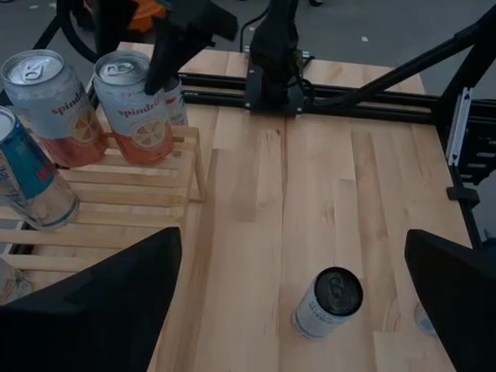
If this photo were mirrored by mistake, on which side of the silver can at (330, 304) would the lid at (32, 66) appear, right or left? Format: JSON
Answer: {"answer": "right"}
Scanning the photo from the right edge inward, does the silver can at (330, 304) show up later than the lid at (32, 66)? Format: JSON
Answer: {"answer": "no"}
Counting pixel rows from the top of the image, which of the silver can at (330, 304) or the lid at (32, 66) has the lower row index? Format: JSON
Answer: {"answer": "the lid"}
